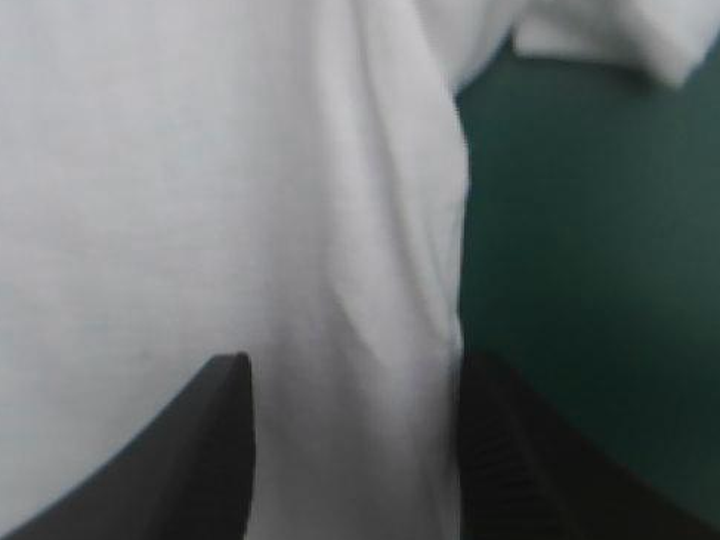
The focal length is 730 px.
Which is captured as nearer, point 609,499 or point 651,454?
point 609,499

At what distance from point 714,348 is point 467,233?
4.5 centimetres

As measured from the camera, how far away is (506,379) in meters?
0.109

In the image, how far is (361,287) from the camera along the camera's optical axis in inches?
5.04

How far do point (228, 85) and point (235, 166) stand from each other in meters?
0.015

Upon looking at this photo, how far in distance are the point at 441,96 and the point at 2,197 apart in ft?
0.298

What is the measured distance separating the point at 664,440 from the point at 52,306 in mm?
119

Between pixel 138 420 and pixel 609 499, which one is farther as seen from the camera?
pixel 138 420

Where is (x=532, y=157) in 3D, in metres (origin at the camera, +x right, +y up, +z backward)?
(0.030, 0.020, -0.128)

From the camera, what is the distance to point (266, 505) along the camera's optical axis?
14.8 centimetres

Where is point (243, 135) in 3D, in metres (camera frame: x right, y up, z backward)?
(-0.022, 0.025, -0.135)

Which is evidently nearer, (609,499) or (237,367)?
(609,499)

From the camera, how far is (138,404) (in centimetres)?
14.9

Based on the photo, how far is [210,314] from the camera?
142 millimetres

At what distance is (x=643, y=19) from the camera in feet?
0.392

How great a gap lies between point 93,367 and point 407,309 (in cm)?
6.7

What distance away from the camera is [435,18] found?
124 mm

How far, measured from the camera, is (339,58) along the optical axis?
0.416ft

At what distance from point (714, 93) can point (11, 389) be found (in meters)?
0.146

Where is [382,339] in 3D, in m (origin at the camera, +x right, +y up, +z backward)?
(0.004, -0.012, -0.129)

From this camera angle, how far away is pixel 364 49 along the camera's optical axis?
4.96 inches
